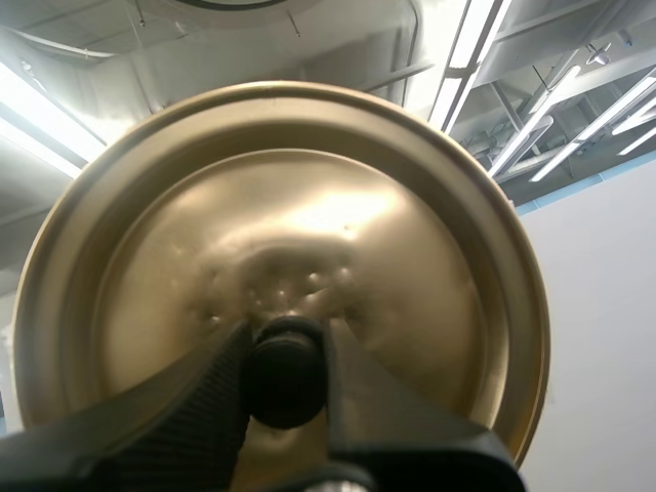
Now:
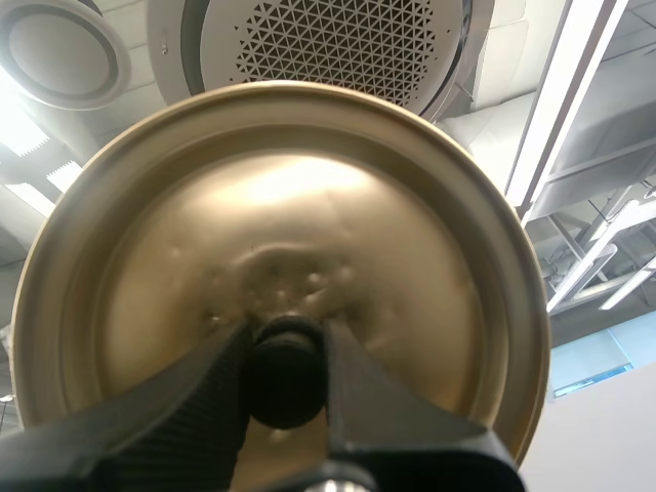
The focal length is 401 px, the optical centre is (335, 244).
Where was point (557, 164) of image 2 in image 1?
[507, 19]
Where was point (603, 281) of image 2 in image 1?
[536, 154]
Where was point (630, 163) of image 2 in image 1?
[580, 22]
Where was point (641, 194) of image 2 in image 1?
[584, 59]
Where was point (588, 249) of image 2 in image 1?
[527, 121]
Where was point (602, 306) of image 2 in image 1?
[532, 179]
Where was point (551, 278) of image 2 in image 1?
[490, 150]
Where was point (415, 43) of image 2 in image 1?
out of view
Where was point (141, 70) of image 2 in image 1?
out of view
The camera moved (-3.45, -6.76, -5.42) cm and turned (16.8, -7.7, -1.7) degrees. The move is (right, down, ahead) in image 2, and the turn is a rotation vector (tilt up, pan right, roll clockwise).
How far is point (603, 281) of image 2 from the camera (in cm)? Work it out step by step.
In image 1: (536, 154)
Lens distortion: small
Corrected for the turn = (536, 154) rotated by (-16.8, 7.7, 1.7) degrees = (605, 278)
Parallax in y = 278 - 281 = -3 px, too small to triangulate
Depth: about 504.7 cm
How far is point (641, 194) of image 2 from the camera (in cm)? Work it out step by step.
In image 1: (584, 59)
Lens distortion: small
Corrected for the turn = (584, 59) rotated by (-16.8, 7.7, 1.7) degrees = (643, 185)
Parallax in y = 185 - 194 = -9 px, too small to triangulate
Depth: about 309.6 cm
